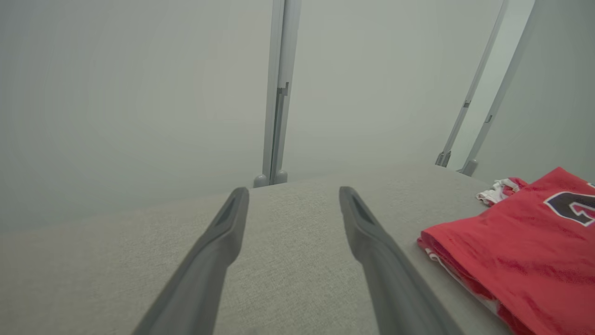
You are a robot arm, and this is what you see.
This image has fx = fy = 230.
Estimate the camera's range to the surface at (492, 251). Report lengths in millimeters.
~221 millimeters

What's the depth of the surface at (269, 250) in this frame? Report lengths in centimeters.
~23.5 centimeters

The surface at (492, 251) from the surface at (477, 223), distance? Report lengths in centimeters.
~4.6 centimeters

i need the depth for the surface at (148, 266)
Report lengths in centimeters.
~20.3 centimeters

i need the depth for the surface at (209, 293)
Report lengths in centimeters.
~6.4 centimeters

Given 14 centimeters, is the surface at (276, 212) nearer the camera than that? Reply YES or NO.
NO

